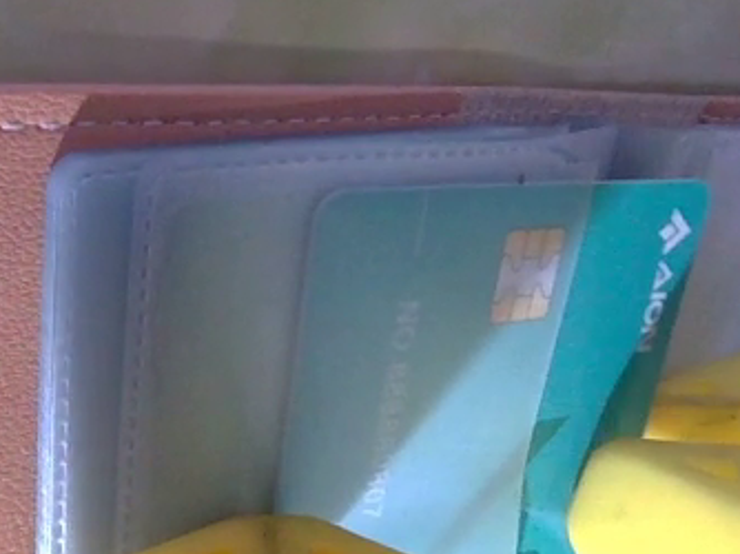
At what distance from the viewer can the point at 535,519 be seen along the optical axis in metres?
0.117

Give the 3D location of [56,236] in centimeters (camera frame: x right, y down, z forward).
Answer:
(-2.6, -0.3, 7.0)

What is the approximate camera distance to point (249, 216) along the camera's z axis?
0.258 feet

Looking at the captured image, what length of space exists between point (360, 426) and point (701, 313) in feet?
0.202

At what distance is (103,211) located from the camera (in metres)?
0.071

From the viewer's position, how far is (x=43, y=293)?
0.072m

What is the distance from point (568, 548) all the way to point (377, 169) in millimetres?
65

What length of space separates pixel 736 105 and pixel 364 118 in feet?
0.224

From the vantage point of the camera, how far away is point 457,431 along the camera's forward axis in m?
0.103

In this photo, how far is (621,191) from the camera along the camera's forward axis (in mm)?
101

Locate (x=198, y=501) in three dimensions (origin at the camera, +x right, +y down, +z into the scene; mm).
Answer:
(-17, 23, 88)

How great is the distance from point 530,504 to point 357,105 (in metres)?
0.058

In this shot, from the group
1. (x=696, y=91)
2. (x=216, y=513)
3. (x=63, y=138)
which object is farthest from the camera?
(x=696, y=91)

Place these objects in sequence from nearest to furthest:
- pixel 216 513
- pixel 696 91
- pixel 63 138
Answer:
pixel 63 138 < pixel 216 513 < pixel 696 91

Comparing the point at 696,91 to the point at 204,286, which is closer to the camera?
the point at 204,286

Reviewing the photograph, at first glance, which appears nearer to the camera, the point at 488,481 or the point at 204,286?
the point at 204,286

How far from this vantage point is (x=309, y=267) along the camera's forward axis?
0.084m

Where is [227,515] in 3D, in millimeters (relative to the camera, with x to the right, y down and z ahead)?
(-15, 25, 91)

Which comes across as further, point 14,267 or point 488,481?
point 488,481

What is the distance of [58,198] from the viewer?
0.226 feet

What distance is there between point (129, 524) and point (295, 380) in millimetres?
22

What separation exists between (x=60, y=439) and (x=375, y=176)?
0.039 metres

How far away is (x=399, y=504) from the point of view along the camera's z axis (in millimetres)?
103
